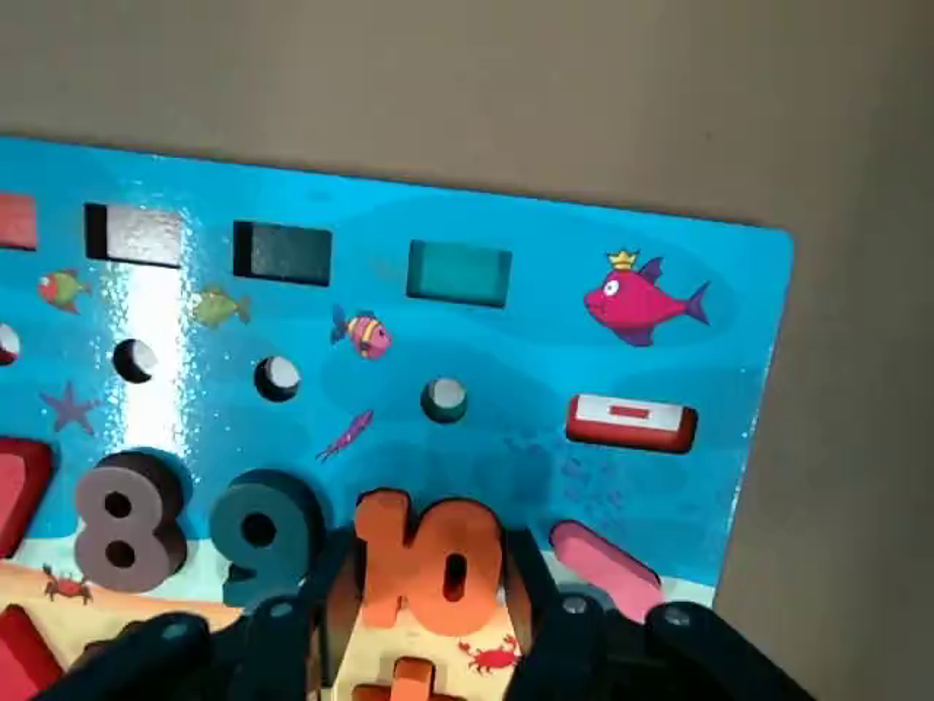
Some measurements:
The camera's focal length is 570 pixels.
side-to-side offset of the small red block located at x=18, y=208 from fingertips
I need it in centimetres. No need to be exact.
left: 11 centimetres
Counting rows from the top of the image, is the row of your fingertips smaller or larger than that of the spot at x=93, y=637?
smaller
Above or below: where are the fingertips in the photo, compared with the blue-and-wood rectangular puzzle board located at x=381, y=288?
below
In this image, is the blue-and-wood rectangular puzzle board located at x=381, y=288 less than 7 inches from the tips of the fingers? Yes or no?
yes
